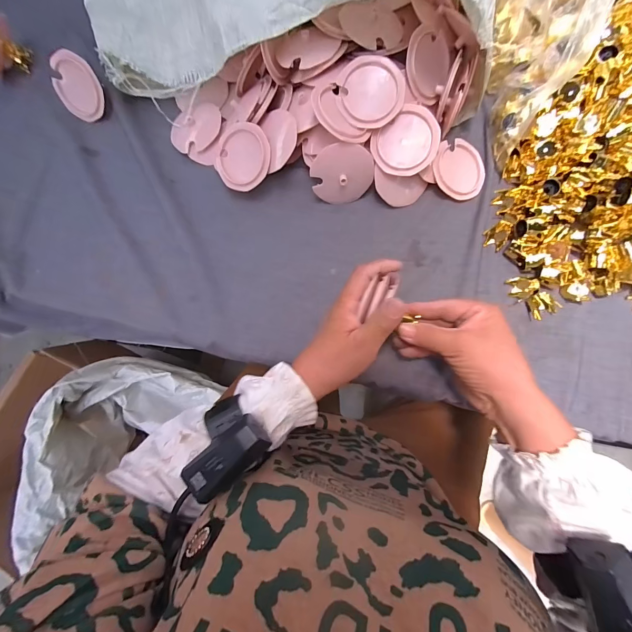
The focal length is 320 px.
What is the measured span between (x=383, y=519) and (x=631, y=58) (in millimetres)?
565

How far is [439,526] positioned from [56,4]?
0.904 metres

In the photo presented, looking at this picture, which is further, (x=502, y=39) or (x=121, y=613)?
(x=502, y=39)

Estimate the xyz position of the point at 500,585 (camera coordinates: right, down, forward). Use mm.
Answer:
(125, 182, 213)

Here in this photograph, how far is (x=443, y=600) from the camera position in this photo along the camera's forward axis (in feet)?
0.655

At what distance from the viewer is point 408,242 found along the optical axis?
39.1 cm

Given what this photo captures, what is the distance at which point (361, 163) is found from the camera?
369 mm

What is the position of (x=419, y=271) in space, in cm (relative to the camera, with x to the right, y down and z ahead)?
(12.7, -5.4, 38.7)

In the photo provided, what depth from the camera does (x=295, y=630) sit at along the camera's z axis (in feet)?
0.535

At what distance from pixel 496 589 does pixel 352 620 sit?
0.104 m

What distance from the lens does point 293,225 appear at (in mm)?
399

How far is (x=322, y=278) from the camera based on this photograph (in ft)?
1.270

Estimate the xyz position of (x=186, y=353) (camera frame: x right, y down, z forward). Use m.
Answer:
(-0.384, 0.110, 0.940)

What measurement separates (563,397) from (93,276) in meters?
0.594

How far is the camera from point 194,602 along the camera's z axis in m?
0.170

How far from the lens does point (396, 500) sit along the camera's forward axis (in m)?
0.281

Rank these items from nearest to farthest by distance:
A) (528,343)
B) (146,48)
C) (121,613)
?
(121,613)
(528,343)
(146,48)

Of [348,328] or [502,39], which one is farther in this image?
[502,39]

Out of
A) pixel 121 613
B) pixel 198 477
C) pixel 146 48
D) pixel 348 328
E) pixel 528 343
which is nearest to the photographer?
pixel 121 613

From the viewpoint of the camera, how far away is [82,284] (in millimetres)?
428

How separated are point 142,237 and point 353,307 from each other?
0.967 ft

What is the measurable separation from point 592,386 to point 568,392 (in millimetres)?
34

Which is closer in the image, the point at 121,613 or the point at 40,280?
the point at 121,613
